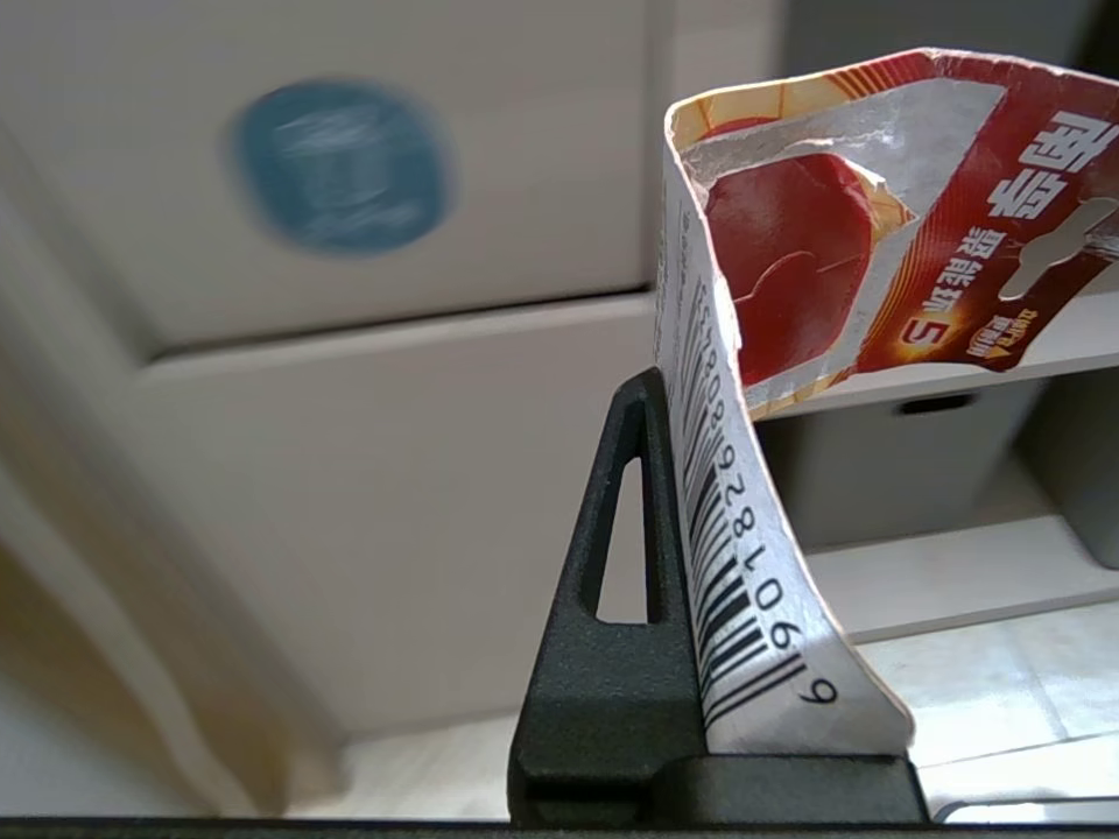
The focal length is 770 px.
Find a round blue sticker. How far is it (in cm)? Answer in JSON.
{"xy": [336, 141], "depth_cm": 35.8}
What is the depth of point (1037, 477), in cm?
98.9
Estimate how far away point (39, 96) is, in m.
0.318
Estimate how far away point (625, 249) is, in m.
0.436
